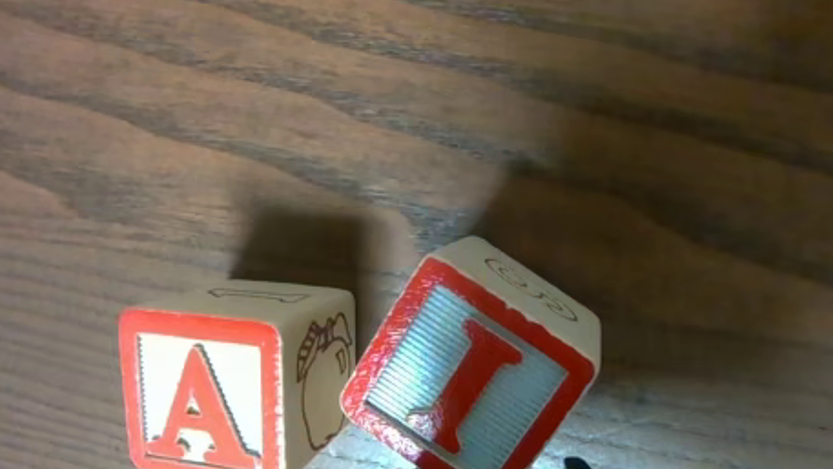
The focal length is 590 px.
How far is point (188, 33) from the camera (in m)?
0.116
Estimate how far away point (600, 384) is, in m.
0.113
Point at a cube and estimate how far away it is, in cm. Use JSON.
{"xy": [480, 364], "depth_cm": 8.6}
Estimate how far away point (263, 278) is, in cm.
12.3
